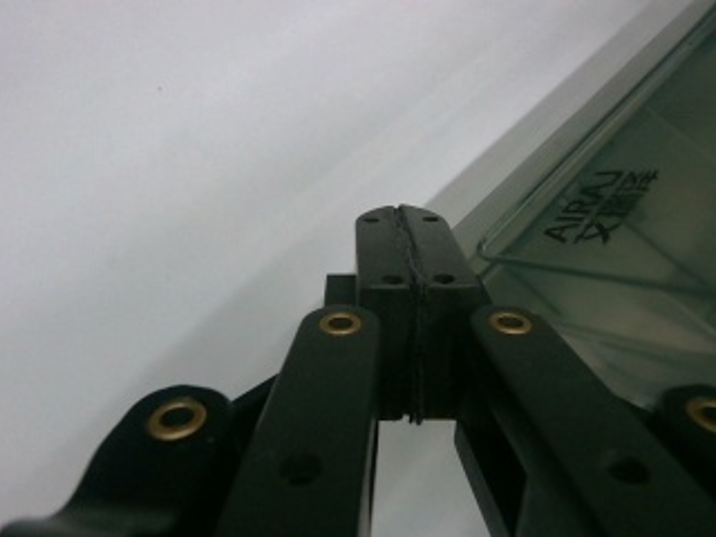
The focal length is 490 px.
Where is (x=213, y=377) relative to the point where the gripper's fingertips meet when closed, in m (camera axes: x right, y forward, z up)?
(-0.054, 0.033, -0.030)

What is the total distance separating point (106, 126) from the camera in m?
0.17

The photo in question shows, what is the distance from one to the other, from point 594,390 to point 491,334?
1.7 centimetres

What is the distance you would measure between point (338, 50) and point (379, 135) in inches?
1.74

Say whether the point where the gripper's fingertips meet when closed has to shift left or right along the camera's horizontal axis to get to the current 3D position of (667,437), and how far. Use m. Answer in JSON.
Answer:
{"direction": "right", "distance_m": 0.028}

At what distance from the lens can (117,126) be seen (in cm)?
17.4

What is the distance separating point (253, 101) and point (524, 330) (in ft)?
0.48

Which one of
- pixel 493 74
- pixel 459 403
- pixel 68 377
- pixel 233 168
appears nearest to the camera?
pixel 459 403

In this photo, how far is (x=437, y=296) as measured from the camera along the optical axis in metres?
0.08

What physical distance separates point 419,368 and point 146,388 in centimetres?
9.2

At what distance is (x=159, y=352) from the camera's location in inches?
5.73

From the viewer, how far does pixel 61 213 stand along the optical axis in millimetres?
159

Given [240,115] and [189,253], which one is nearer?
[189,253]

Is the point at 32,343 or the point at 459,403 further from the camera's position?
the point at 32,343

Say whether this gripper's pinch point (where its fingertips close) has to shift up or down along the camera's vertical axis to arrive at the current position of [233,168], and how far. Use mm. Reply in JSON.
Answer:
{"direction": "up", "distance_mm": 37}

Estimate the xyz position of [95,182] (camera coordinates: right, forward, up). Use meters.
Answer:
(-0.089, 0.165, 0.029)

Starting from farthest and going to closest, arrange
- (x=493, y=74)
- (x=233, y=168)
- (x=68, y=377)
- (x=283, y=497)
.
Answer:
(x=493, y=74)
(x=233, y=168)
(x=68, y=377)
(x=283, y=497)

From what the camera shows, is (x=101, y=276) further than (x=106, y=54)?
No

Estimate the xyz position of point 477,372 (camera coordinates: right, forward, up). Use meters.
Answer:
(0.019, 0.075, -0.016)

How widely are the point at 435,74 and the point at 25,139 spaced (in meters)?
0.15

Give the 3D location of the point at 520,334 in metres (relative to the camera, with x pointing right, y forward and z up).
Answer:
(0.025, 0.076, -0.010)

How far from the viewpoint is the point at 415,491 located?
0.455 feet

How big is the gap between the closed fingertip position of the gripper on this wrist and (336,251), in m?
0.06

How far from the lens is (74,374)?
0.14 metres

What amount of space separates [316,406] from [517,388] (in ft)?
0.09

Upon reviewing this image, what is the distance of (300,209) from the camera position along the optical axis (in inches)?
6.66

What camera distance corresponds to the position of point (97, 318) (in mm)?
147
